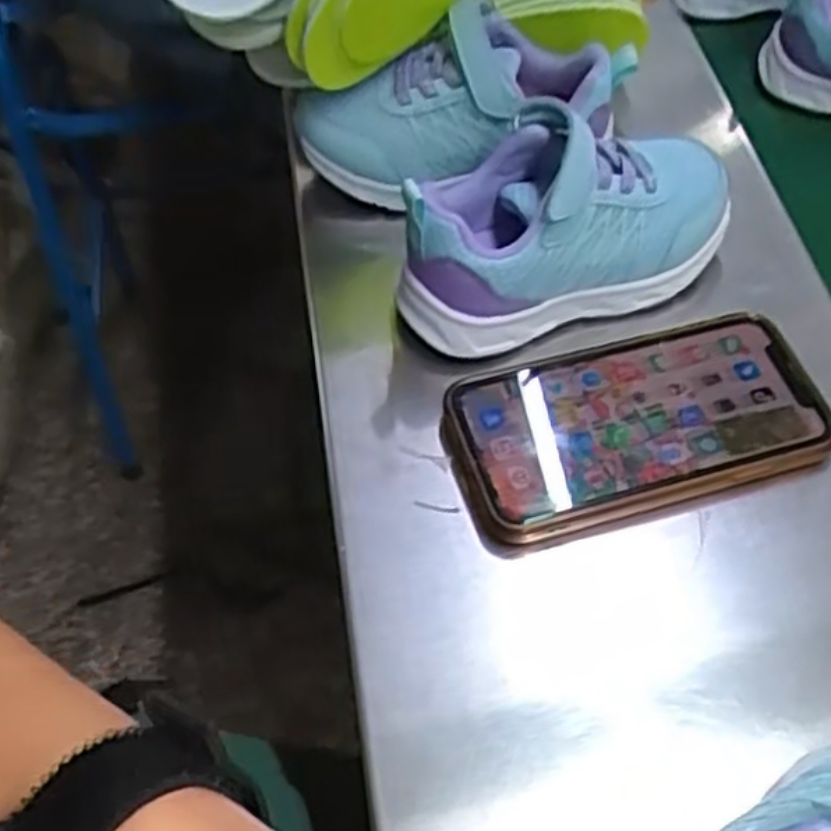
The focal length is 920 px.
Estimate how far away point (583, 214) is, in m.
0.36
